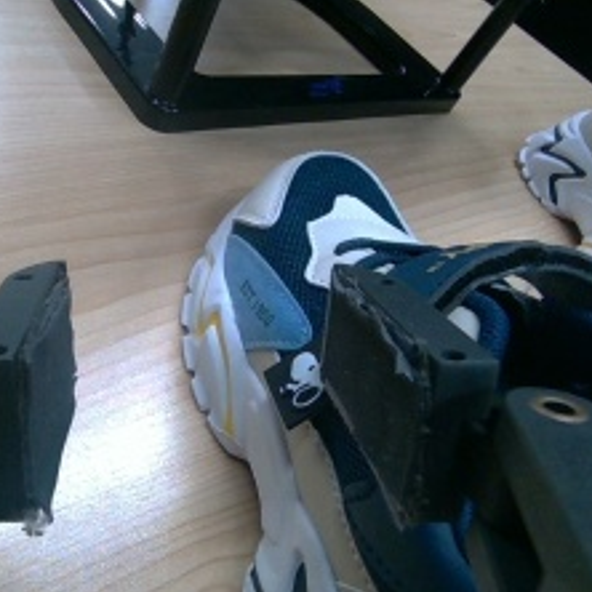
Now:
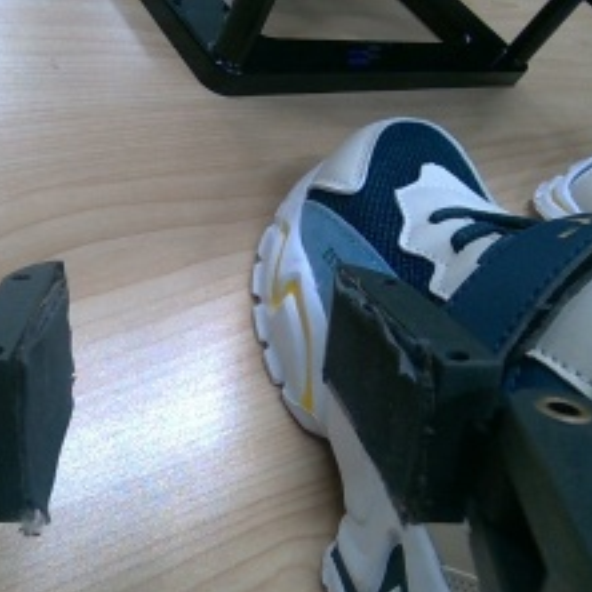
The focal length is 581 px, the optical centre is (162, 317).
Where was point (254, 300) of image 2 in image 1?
[183, 330]
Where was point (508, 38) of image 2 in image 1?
[441, 67]
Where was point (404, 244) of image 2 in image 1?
[309, 276]
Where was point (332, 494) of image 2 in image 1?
[252, 516]
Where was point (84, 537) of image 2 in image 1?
[7, 567]
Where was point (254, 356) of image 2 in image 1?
[182, 384]
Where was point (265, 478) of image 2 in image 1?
[189, 502]
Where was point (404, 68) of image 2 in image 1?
[338, 100]
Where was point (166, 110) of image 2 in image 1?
[104, 149]
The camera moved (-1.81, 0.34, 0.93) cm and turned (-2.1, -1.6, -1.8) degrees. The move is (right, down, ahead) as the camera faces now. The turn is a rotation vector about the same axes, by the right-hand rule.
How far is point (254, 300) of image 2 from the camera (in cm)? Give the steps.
Match in image 1: (183, 330)
Lens distortion: small
Corrected for the turn = (183, 330) rotated by (2.1, 1.6, 1.8) degrees = (199, 310)
Parallax in x = 199 - 254 = -55 px
Pixels from centre = 199 - 162 = 37 px
Depth = (focal length · move right - pixels from centre · move ahead) / parallax = (581 · (-1.81) - 37 · 0.93) / (-55) = (-1051.61 - 34.41) / (-55) = -1086.02 / (-55) = 19.7 cm
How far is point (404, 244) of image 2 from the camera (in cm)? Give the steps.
Match in image 1: (309, 276)
Lens distortion: small
Corrected for the turn = (309, 276) rotated by (2.1, 1.6, 1.8) degrees = (328, 259)
Parallax in x = 328 - 404 = -76 px
Pixels from centre = 328 - 162 = 166 px
Depth = (focal length · move right - pixels from centre · move ahead) / parallax = (581 · (-1.81) - 166 · 0.93) / (-76) = (-1051.61 - 154.38) / (-76) = -1205.99 / (-76) = 15.9 cm
